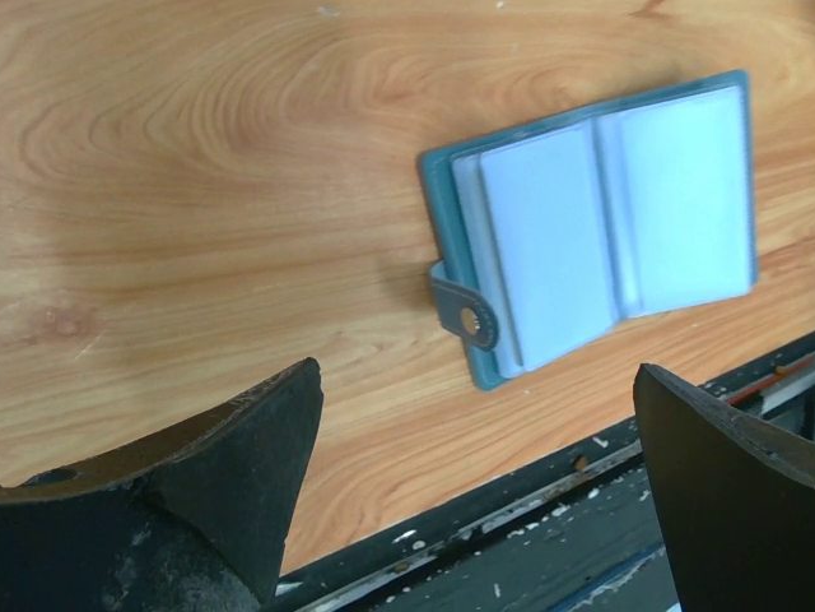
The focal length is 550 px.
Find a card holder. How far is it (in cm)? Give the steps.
Position in the image: (590, 203)
Endpoints: (568, 113), (626, 317)
Size in pixels = sqrt((626 - 568)^2 + (317 - 113)^2) = 212 px
Real size: about 9.9 cm
Depth = focal length * real size / size in pixels = 550 * 9.9 / 212 = 25.7 cm
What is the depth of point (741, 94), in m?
0.232
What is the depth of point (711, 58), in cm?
27.6
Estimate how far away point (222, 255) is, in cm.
17.8
